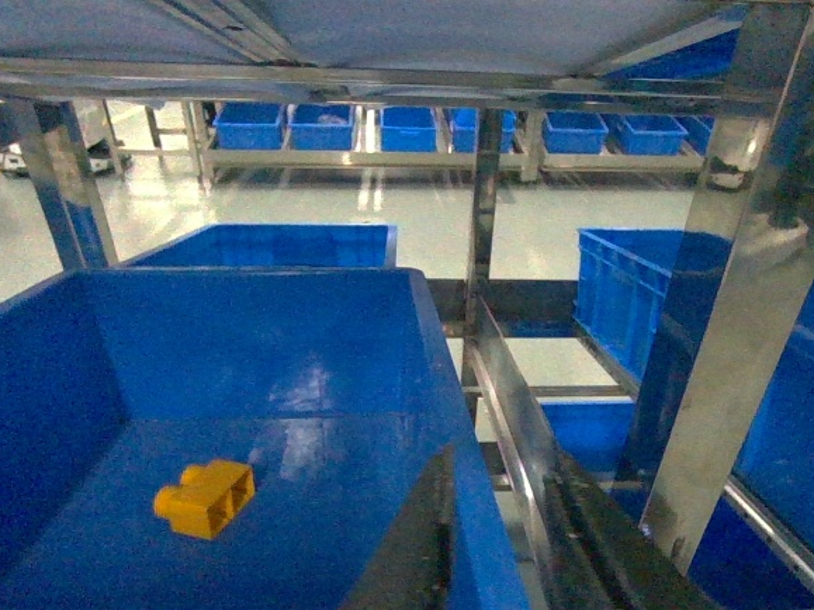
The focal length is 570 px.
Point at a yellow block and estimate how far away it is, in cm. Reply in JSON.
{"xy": [207, 496], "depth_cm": 45.2}
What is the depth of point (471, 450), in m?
0.28
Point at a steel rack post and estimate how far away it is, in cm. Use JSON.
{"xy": [730, 281], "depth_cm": 21.6}
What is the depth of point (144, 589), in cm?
41.5
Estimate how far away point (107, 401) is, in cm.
58.3
